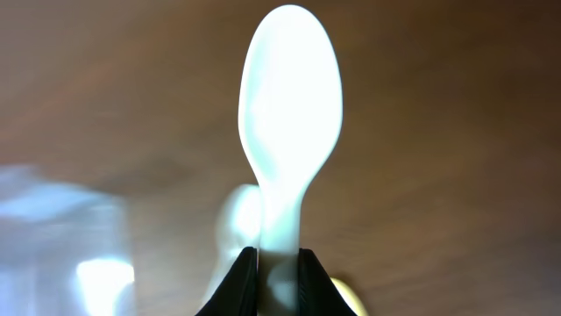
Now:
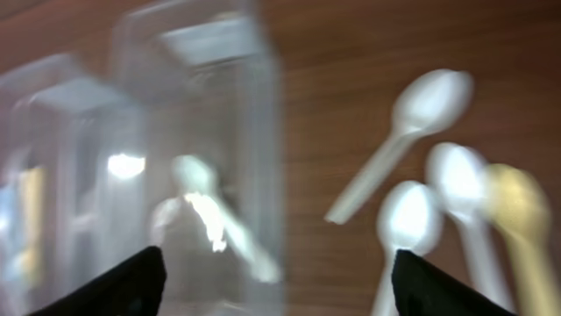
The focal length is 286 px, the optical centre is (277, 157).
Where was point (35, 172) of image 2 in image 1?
out of view
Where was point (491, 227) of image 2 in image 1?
out of view
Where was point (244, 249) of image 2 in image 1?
out of view
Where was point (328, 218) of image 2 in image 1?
out of view
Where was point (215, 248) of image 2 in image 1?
out of view
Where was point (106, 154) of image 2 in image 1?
out of view
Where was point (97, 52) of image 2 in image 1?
out of view
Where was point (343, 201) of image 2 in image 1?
out of view
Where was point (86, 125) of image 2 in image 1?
out of view
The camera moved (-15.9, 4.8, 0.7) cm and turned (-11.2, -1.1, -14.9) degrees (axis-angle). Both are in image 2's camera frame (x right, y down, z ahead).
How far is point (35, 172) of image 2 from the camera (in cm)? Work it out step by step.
In image 1: out of view, so can't triangulate
Depth by eye: about 40.1 cm
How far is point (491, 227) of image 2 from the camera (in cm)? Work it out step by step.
In image 1: out of view, so can't triangulate
Depth by eye: about 22.7 cm
